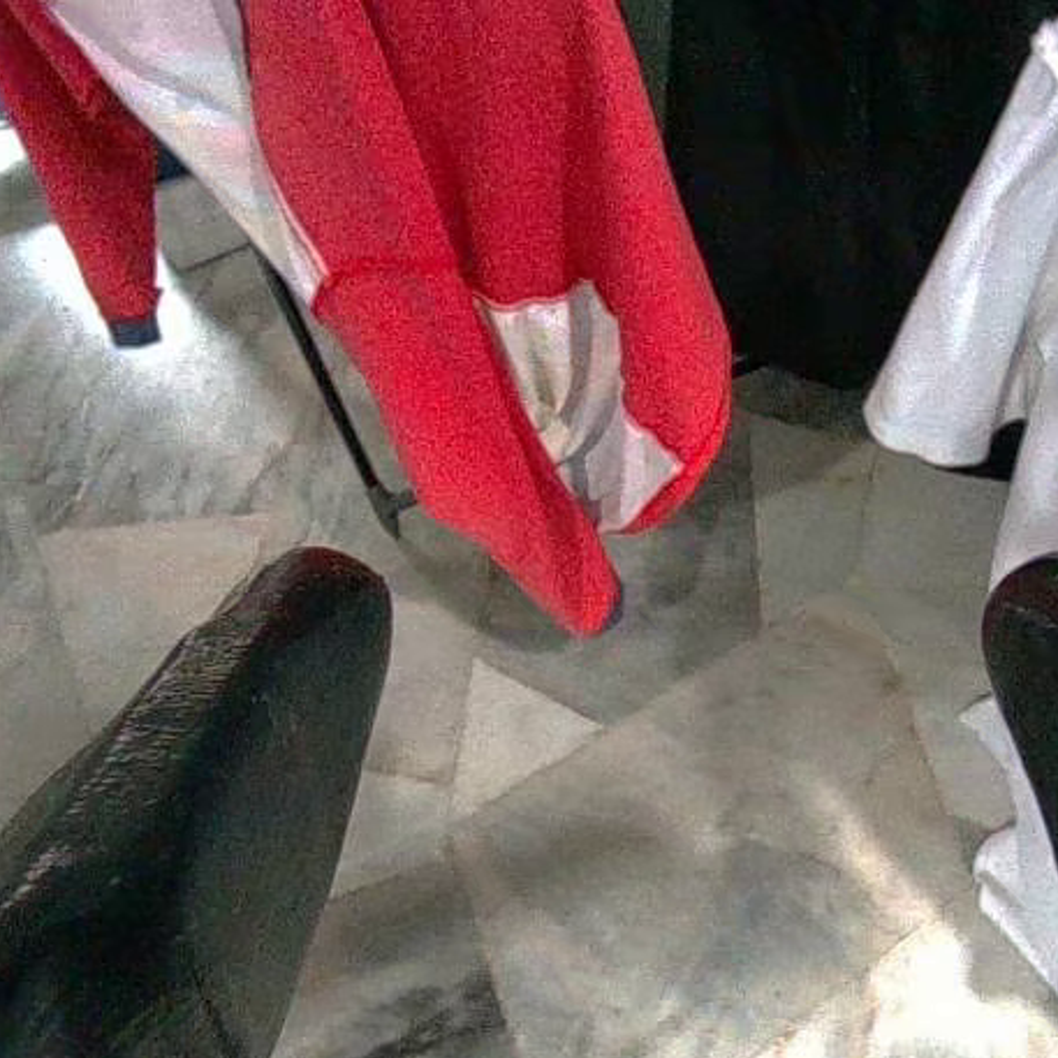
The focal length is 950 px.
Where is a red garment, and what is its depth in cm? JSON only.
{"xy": [464, 151], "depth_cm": 43.7}
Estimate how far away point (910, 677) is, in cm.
86.4
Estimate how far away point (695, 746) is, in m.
0.855
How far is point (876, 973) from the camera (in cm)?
71.4
